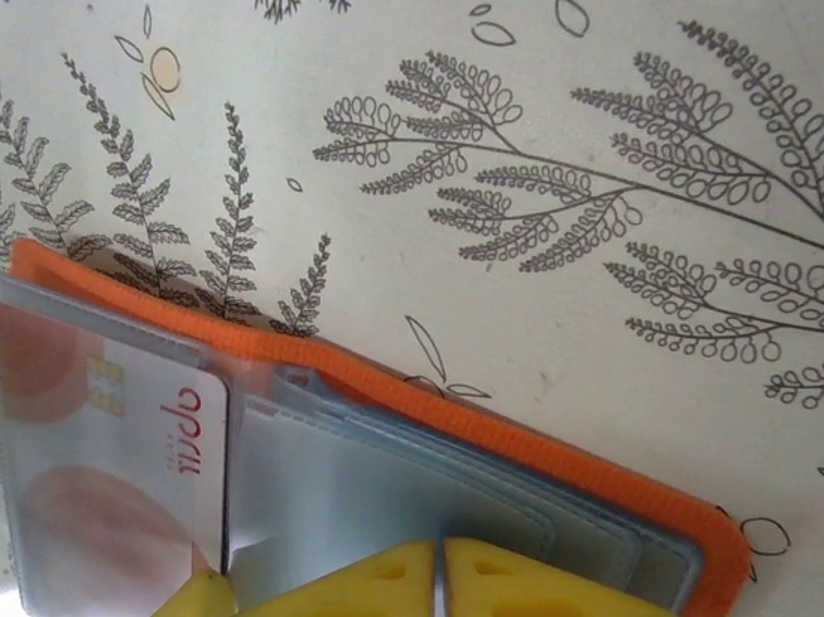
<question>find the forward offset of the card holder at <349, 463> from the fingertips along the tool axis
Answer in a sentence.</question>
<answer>The approach depth from the fingertips to the card holder at <349, 463> is about 1 cm.</answer>
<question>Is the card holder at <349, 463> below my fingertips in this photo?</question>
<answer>No.</answer>
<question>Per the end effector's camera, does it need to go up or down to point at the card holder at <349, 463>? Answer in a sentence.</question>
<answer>To aim directly at the card holder at <349, 463>, the end effector must shift, in its own camera frame, up.</answer>
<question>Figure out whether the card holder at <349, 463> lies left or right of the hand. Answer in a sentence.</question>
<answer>To grasp the card holder at <349, 463>, the jaws have to slide left.</answer>
